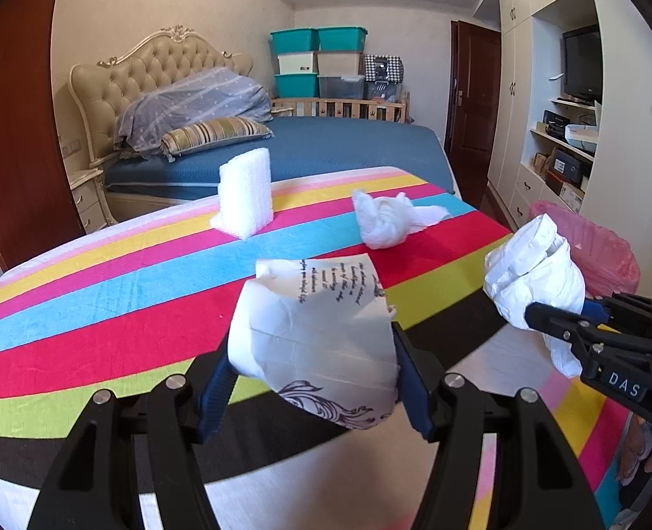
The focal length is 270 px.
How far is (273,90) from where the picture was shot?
299.1 cm

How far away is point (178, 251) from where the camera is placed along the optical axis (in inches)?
10.44

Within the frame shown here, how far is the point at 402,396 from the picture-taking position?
88mm

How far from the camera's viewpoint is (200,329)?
0.609 ft

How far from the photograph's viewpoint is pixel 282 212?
0.33 meters

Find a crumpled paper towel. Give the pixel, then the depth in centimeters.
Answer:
(387, 220), 24.4 centimeters

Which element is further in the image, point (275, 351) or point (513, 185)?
point (513, 185)

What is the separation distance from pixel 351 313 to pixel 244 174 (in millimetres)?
210

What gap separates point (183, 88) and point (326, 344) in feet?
6.26

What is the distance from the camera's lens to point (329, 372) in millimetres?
88

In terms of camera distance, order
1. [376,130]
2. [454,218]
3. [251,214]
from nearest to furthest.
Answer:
[251,214] < [454,218] < [376,130]

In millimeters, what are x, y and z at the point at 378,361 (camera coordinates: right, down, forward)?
(19, 34, 91)

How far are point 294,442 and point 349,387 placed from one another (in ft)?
0.23

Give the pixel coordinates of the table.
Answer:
(96,306)

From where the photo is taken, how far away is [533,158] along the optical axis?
59.34 inches

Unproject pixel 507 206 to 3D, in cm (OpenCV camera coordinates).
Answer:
(152.3, -48.2, 186.8)

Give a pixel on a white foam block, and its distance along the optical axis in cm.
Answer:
(246,200), 26.5 cm

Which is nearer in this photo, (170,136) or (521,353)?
(521,353)

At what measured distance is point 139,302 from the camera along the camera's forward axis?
0.20m

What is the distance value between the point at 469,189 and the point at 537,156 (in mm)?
1195

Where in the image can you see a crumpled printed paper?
[317, 346]
